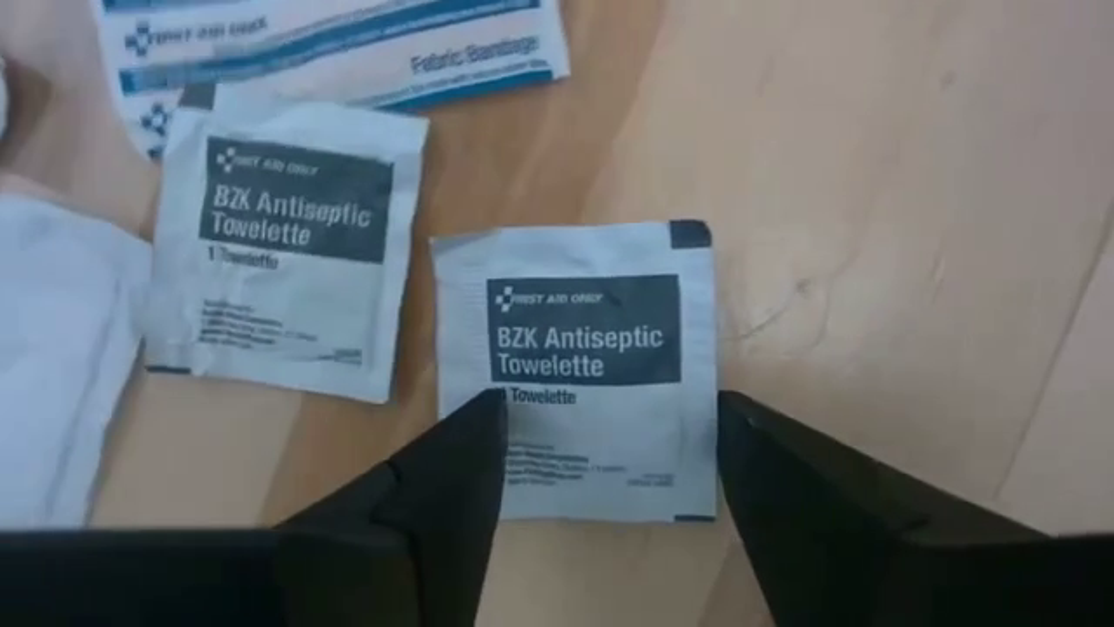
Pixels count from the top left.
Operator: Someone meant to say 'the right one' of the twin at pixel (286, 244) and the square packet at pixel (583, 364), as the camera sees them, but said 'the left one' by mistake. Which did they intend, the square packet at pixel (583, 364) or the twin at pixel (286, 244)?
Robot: the square packet
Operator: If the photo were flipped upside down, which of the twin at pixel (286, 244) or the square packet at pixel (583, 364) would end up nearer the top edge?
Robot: the square packet
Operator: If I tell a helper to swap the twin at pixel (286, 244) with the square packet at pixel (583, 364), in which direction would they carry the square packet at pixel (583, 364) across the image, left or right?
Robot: left
